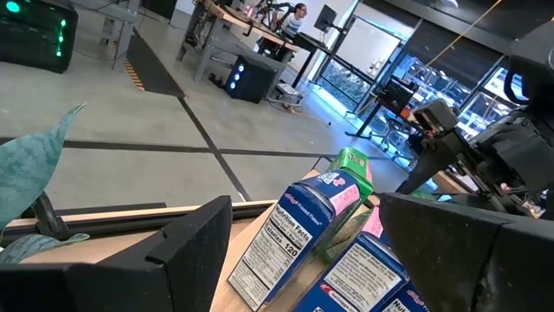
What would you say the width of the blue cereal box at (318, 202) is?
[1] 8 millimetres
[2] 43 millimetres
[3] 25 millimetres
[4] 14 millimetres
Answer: [2]
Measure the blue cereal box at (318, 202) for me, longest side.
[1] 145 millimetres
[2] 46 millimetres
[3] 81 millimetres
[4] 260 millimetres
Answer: [1]
